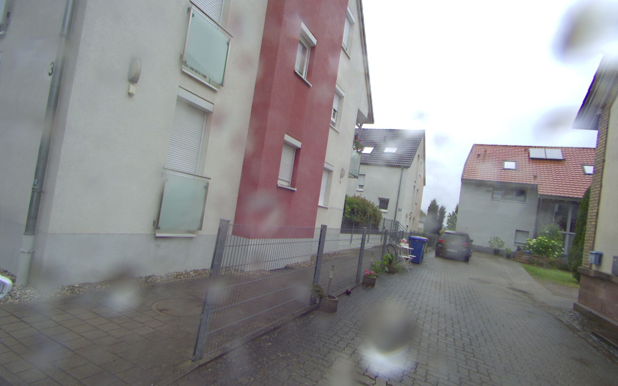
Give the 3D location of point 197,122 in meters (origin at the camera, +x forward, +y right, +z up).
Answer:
(6.24, -2.22, 1.50)

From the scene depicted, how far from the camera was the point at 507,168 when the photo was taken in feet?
103

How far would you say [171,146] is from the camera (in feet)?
18.9

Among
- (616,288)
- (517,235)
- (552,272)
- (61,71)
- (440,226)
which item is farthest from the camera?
(440,226)

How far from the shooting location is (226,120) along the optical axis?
6.73 meters

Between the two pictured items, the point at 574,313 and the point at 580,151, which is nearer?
the point at 574,313

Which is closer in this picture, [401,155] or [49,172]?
[49,172]

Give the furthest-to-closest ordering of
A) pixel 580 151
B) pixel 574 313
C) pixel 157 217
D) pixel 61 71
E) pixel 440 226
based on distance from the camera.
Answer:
1. pixel 440 226
2. pixel 580 151
3. pixel 574 313
4. pixel 157 217
5. pixel 61 71

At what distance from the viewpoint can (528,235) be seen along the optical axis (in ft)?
82.2

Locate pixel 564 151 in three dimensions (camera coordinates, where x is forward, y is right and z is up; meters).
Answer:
(27.89, 22.29, 4.21)

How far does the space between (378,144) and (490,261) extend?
45.5 feet

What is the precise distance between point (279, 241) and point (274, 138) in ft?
8.27

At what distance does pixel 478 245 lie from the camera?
26488 millimetres

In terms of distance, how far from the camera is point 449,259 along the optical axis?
1722 centimetres

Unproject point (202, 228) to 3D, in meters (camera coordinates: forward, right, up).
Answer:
(6.43, -2.18, -0.52)

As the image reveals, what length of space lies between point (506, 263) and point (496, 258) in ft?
7.49

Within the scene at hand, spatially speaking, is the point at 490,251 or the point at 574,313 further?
the point at 490,251

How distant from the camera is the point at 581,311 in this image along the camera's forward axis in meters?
8.28

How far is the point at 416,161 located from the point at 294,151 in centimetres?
2139

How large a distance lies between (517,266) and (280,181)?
16137 mm

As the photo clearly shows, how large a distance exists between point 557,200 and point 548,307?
1910 cm

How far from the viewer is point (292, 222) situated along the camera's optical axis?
8.68 meters

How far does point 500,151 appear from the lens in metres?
29.8
